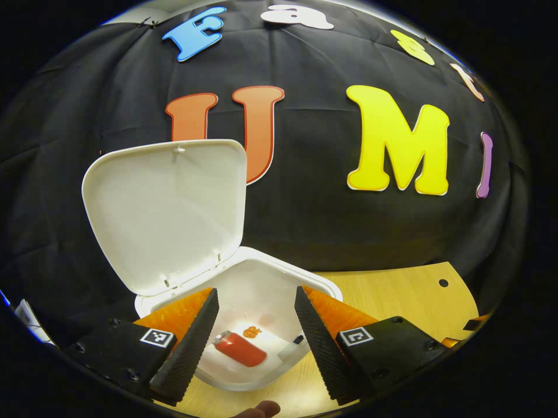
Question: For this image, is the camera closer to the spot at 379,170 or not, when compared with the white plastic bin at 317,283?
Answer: no

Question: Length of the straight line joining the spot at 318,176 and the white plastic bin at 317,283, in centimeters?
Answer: The 3D distance between the spot at 318,176 and the white plastic bin at 317,283 comes to 28.2 cm.

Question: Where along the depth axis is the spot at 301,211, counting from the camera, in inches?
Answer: The estimated depth of the spot at 301,211 from the camera is 17.5 in.

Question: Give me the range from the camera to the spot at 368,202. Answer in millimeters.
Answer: In camera coordinates, the spot at 368,202 has a depth of 421 mm.

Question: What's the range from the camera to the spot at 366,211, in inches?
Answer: The z-distance from the camera to the spot at 366,211 is 17.0 in.

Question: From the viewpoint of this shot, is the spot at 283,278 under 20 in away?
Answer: yes

